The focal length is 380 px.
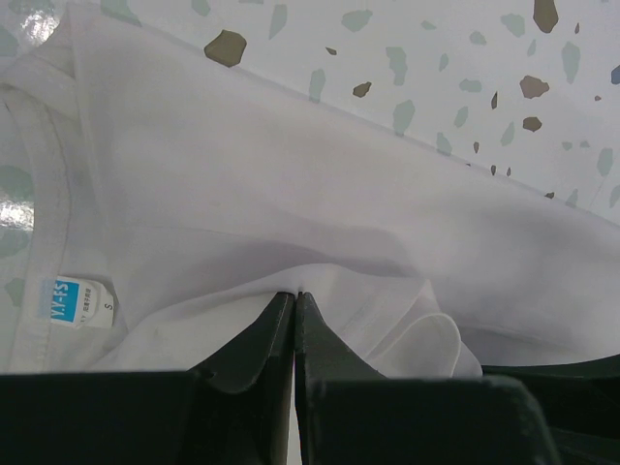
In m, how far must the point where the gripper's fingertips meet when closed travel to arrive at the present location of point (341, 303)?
0.053

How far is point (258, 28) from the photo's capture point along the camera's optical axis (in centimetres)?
16.6

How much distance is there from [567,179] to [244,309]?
0.218 meters

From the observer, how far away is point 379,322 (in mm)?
203

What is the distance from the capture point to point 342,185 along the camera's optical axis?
198mm

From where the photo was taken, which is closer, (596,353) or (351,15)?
(351,15)

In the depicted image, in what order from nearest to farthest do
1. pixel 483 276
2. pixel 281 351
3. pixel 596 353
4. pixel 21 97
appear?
pixel 281 351 < pixel 21 97 < pixel 483 276 < pixel 596 353

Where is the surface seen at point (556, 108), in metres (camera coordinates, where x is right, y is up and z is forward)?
(0.144, 0.076, 0.223)

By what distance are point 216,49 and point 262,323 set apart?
0.124 metres

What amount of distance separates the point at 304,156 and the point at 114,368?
0.136 metres

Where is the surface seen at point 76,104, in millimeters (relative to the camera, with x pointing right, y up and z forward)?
(-99, 54, 153)

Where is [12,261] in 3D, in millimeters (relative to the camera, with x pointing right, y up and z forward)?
(-134, -11, 165)

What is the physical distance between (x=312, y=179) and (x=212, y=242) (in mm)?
58

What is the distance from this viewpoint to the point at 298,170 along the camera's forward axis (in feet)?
0.619

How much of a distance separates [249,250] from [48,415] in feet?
0.522

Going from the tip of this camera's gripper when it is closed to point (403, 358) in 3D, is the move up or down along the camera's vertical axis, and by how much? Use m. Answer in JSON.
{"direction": "down", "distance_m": 0.046}

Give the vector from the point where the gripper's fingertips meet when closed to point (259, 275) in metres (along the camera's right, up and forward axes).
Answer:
(-0.021, 0.004, 0.045)

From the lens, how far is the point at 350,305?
0.197 meters

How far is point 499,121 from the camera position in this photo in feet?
0.704

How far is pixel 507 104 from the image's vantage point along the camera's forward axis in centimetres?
21.3

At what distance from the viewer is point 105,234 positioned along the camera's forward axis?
0.170 metres

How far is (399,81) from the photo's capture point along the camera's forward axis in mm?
191

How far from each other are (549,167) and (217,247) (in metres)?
0.207

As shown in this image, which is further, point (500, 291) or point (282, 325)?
point (500, 291)

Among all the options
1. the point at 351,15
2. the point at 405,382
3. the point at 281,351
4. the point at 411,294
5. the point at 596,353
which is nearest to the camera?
the point at 405,382

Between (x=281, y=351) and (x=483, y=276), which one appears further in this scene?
(x=483, y=276)

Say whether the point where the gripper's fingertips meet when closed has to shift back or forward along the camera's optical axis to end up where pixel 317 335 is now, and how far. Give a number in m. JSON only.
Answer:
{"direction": "back", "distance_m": 0.053}
